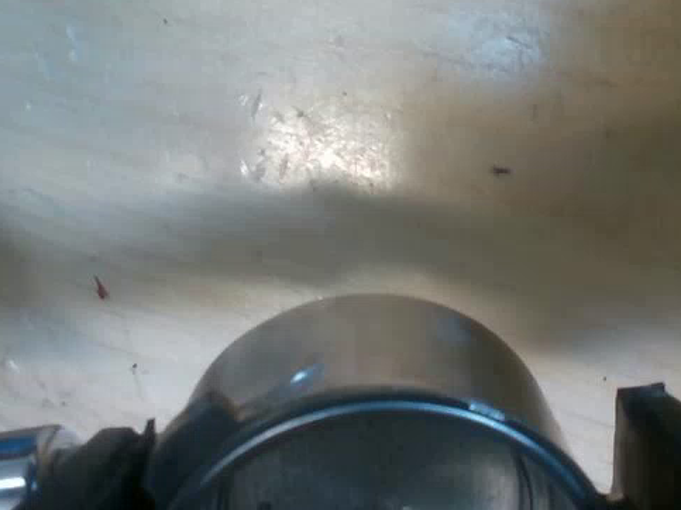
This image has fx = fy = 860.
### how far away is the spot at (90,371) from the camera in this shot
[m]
Approx. 0.225 m.

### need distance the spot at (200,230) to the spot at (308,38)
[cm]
Approx. 5.2 cm.

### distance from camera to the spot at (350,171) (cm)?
Approx. 18.5 cm.

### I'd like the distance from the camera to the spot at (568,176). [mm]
Approx. 172 mm.

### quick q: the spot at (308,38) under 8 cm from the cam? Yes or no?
No.

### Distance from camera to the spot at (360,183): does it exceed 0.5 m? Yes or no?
No.

